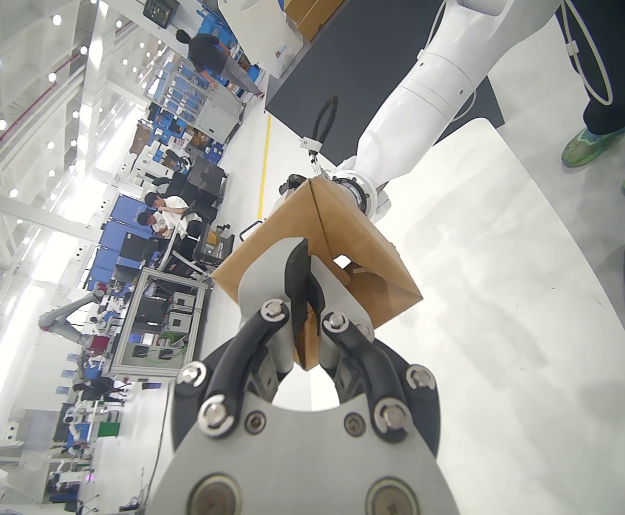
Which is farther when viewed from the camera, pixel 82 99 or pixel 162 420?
pixel 82 99

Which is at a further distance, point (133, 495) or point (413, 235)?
point (133, 495)

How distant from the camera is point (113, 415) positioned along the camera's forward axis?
546.2 centimetres

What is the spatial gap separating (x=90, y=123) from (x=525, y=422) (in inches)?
354.54

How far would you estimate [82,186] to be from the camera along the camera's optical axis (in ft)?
19.838

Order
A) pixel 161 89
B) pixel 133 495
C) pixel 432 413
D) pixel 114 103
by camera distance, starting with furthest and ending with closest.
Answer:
pixel 114 103, pixel 161 89, pixel 133 495, pixel 432 413

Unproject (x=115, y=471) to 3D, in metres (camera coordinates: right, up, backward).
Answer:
(-4.079, -4.560, -4.519)

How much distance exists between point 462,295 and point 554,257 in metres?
0.145

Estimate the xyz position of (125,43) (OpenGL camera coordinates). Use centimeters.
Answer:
(-456.6, 554.6, -534.8)

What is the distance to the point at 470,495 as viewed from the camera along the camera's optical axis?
312 millimetres

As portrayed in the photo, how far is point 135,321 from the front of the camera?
3110mm

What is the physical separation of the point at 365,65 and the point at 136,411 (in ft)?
21.256

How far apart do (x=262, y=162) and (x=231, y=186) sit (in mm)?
1144

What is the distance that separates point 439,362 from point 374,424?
441 millimetres

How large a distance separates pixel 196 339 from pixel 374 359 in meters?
3.662

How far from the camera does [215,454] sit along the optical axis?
5.6cm

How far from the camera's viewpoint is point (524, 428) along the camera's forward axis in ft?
0.975

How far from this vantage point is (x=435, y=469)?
0.176ft

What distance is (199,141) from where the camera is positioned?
21.760 feet

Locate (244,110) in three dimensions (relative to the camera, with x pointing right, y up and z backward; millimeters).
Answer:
(-1508, 3769, -5747)

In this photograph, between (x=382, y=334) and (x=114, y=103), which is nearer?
(x=382, y=334)

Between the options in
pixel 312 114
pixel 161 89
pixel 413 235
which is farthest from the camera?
pixel 161 89

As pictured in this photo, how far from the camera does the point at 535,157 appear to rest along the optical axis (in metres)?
0.938
